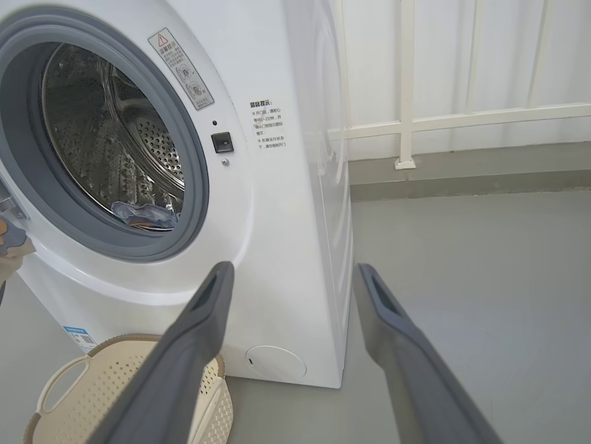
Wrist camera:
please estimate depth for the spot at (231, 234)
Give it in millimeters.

395 mm

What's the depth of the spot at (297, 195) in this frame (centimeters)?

32.6 cm

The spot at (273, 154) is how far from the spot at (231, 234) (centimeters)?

13.8 cm

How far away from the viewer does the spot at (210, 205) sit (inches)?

15.0 in

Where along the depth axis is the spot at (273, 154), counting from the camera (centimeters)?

30.6 cm

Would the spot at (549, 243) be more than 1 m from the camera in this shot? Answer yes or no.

no

